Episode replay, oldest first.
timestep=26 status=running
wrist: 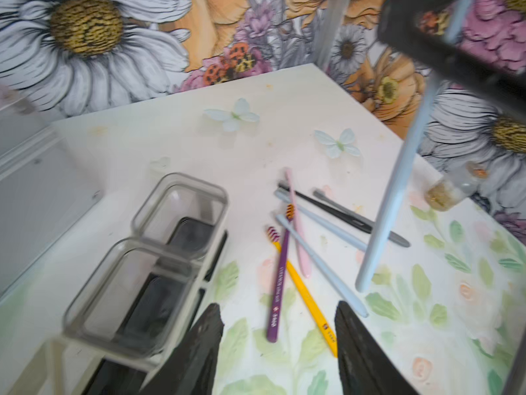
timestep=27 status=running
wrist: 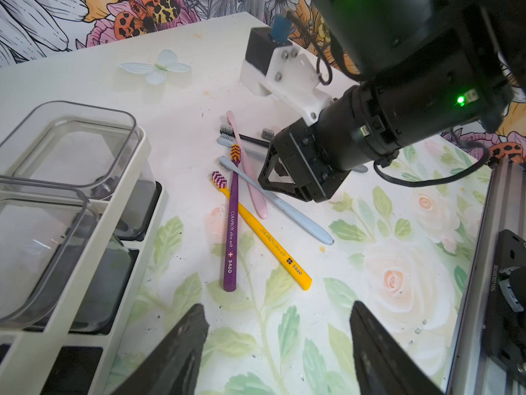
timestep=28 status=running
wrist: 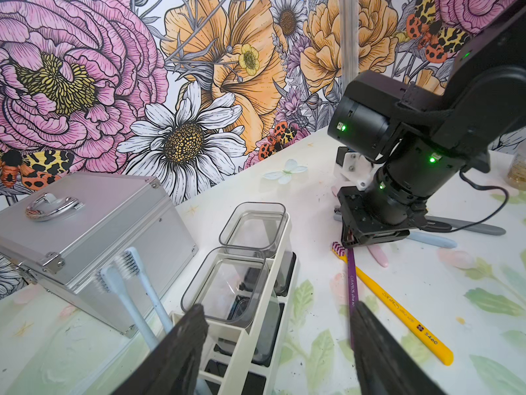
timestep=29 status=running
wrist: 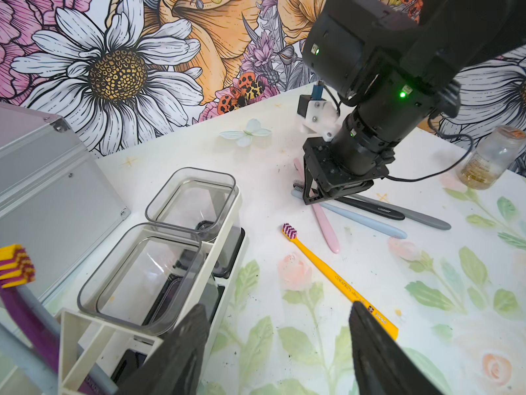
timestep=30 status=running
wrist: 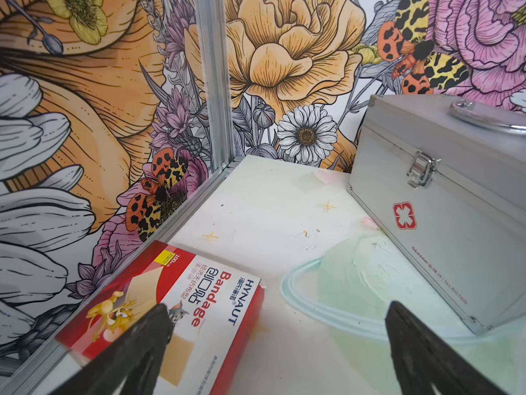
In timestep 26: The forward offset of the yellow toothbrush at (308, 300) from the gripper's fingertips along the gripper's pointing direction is 6 inches.
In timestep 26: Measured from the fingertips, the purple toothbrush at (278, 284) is 9 inches away.
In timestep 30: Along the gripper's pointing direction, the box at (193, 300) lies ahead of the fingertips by 3 inches.
